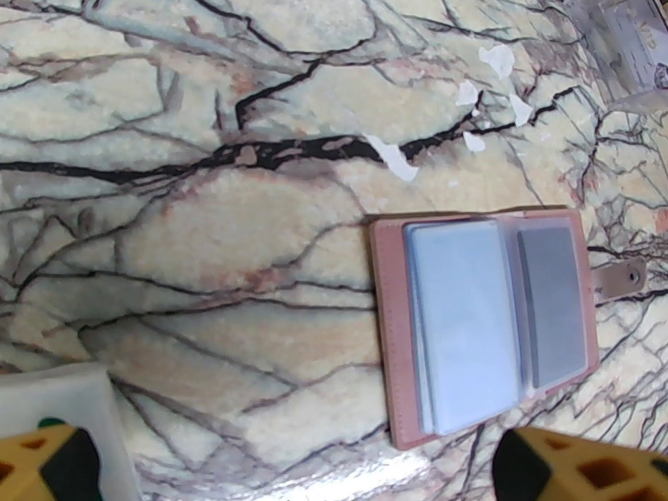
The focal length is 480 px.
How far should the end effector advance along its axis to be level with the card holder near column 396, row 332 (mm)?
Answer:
Approximately 92 millimetres.
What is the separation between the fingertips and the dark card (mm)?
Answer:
Approximately 199 millimetres.
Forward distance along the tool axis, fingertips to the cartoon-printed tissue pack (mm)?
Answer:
Approximately 7 millimetres.
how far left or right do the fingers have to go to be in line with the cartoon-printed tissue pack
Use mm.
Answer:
63 millimetres left.
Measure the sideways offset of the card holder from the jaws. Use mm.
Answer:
52 millimetres right.
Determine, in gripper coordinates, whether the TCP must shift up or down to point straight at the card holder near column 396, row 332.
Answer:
Down.
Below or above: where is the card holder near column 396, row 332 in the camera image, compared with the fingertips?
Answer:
Above.
